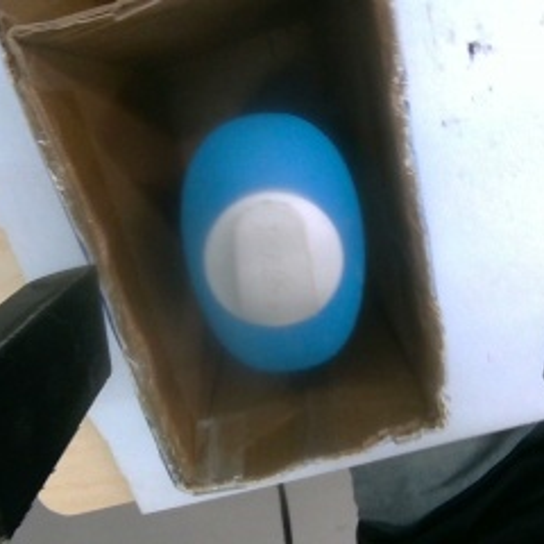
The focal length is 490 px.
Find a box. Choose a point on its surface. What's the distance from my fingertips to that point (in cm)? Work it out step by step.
Where the fingertips would meet: pixel (318, 304), depth ≈ 11.4 cm
Box: pixel (232, 420), depth ≈ 19.1 cm
Ahead = object depth - fingertip depth = 19.1 - 11.4 = 7.7 cm
Right of the fingertips ≈ -2.7 cm
Down from the fingertips ≈ 5.0 cm
Distance = sqrt(ahead^2 + right^2 + down^2) = sqrt(7.7^2 + (-2.7)^2 + 5.0^2) = 9.6 cm
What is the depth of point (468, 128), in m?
0.289
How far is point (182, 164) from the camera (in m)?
0.292
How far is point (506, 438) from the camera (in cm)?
44.7
